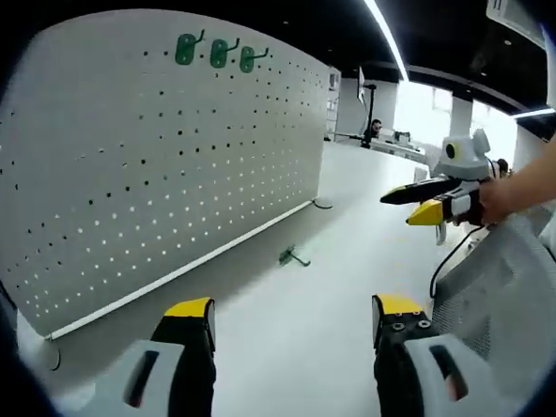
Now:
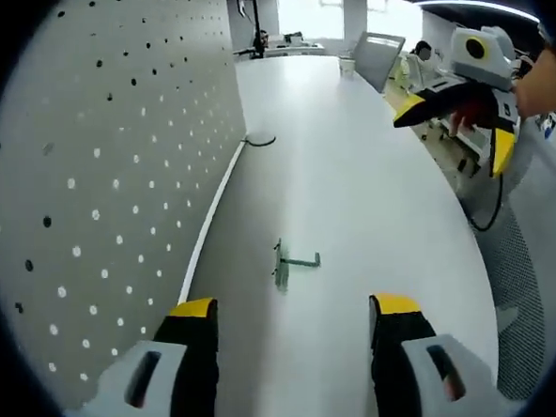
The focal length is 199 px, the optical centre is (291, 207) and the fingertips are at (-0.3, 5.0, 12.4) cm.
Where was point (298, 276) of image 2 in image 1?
[293, 264]
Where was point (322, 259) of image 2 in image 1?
[311, 264]
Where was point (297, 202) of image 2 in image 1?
[319, 238]
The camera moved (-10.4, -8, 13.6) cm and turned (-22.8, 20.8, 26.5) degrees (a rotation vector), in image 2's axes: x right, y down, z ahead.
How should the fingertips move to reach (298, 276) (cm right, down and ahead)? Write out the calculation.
In image 1: (293, 264)
Lens distortion: small
With the camera's turn undone = (293, 264) rotated by (22.8, -20.8, -26.5) degrees = (228, 196)
Parallax in y = 196 − 276 = -80 px
Pixels from centre = 196 − 207 = -11 px
Depth = (focal length × move down − pixels from centre × move ahead) / parallax = (199 × (-8) − (-11) × 13.6) / (-80) = (-1592 − (-149.6)) / (-80) = -1442.4 / (-80) = 18.0 cm
Right of the camera ≈ 0.6 cm
Down from the camera ≈ 6.5 cm
From the fingertips = (right, down, depth) − fingertips = (0.6, 6.5, 18.0) − (-0.3, 5.0, 12.4) = (0.9, 1.5, 5.6) cm
Would closing now pinch that exact spot? no
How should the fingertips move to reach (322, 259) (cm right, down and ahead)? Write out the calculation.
In image 1: (311, 264)
Lens distortion: small
With the camera's turn undone = (311, 264) rotated by (22.8, -20.8, -26.5) degrees = (245, 188)
Parallax in x = 245 − 322 = -77 px
Pixels from centre = 245 − 291 = -46 px
Depth = (focal length × move right − pixels from centre × move ahead) / parallax = (199 × (-10.4) − (-46) × 13.6) / (-77) = (-2069.6 − (-625.6)) / (-77) = -1444 / (-77) = 18.8 cm
Right of the camera ≈ 3.0 cm
Down from the camera ≈ 5.1 cm
From the fingertips = (right, down, depth) − fingertips = (3.0, 5.1, 18.8) − (-0.3, 5.0, 12.4) = (3.3, 0.1, 6.4) cm
Would closing now pinch that exact spot? no
